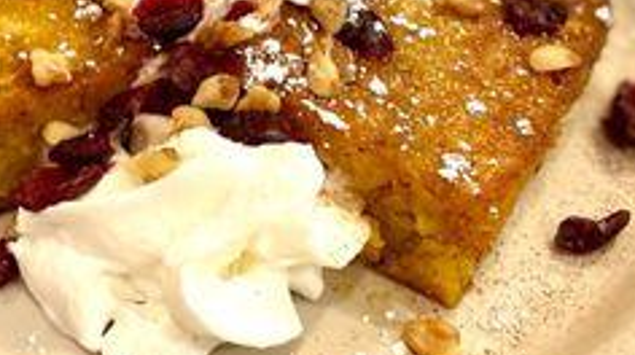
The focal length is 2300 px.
[INFO] the pumpkin french toast slice near (x=437, y=108) to the whipped cream dollop near (x=189, y=254) straight line: 52 millimeters
[INFO] camera-to-whipped cream dollop near (x=189, y=254) distance: 367 millimeters
[INFO] measured depth of the pumpkin french toast slice near (x=437, y=108): 388 millimeters
[INFO] the spot at pixel (x=353, y=38) range from camera: 395 millimeters
[INFO] the dried cranberry near (x=55, y=186) camera distance: 380 millimeters
[INFO] the spot at pixel (x=507, y=307) depth (from camera): 382 millimeters
[INFO] est. distance the dried cranberry near (x=55, y=186) to the spot at pixel (x=353, y=38): 58 millimeters
[INFO] point-to-point distance the spot at pixel (x=507, y=307)–the spot at pixel (x=95, y=184): 71 millimeters
